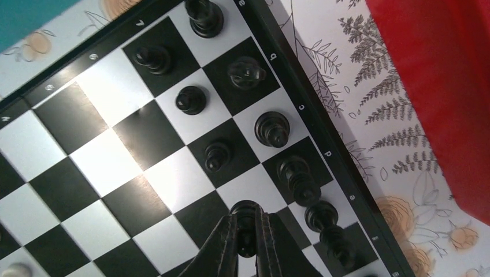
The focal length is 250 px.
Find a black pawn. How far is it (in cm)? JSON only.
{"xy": [191, 96], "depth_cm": 13.2}
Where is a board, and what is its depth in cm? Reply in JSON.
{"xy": [114, 202], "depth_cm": 15.2}
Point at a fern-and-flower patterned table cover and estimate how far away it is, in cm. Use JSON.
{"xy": [329, 26], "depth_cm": 14.5}
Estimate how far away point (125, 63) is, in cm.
13.5
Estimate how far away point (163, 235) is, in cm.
15.6
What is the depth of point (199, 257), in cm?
6.2
